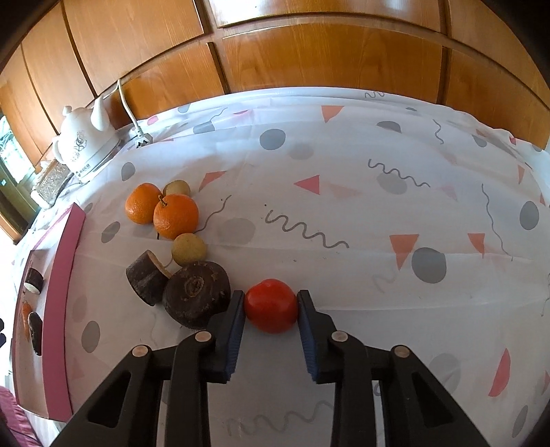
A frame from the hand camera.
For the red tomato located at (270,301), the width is 2.9 centimetres.
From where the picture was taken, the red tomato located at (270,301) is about 9.8 centimetres away.
